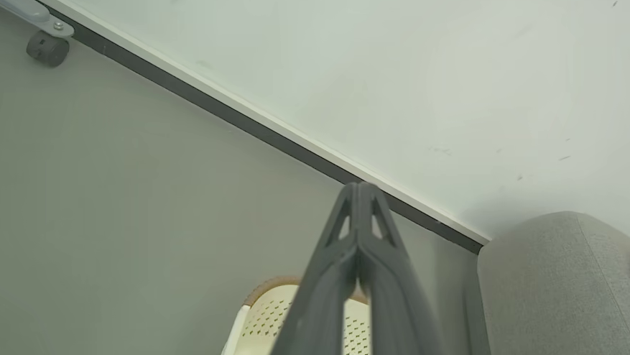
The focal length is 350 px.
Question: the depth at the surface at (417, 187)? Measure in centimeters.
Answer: 77.4 cm

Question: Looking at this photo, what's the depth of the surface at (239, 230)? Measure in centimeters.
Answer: 62.5 cm

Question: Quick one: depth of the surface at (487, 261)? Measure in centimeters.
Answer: 67.5 cm

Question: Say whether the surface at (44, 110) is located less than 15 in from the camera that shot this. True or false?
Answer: false

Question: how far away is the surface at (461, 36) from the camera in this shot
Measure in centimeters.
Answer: 55.8 cm

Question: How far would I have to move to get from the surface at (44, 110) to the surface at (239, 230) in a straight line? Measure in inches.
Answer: 14.3 in

